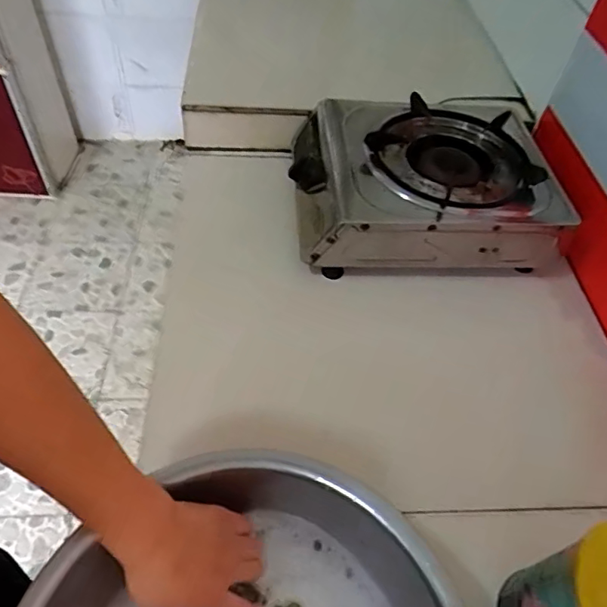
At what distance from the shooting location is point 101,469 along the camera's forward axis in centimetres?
33.6

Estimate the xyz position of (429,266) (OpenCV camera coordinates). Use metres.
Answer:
(0.182, -0.053, 0.742)

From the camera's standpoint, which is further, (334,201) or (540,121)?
(540,121)

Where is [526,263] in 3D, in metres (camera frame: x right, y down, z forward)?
(0.323, -0.057, 0.742)

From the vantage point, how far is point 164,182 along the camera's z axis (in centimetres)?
210.5

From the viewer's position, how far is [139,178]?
2.152 m

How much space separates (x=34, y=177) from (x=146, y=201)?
397 millimetres

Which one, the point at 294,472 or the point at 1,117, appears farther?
the point at 1,117

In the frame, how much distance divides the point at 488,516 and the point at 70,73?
7.058 feet

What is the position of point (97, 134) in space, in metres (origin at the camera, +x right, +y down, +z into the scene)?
(-0.869, -0.713, 2.168)

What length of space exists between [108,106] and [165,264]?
84.7 cm

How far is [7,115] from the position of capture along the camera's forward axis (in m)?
1.671

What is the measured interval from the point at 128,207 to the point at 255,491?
5.544 ft

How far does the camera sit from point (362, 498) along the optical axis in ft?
1.394

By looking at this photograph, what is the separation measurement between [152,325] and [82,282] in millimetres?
328

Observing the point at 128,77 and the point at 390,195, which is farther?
the point at 128,77

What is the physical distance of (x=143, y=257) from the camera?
1.760 meters

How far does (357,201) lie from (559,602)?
1.602ft

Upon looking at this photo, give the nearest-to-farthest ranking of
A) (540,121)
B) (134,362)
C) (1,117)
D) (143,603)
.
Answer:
(143,603) → (540,121) → (134,362) → (1,117)

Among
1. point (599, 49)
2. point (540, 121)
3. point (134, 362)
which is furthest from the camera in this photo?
point (134, 362)

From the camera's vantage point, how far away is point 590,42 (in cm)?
81.0

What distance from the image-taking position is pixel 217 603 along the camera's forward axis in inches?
16.29

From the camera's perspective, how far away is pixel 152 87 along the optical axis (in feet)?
6.692
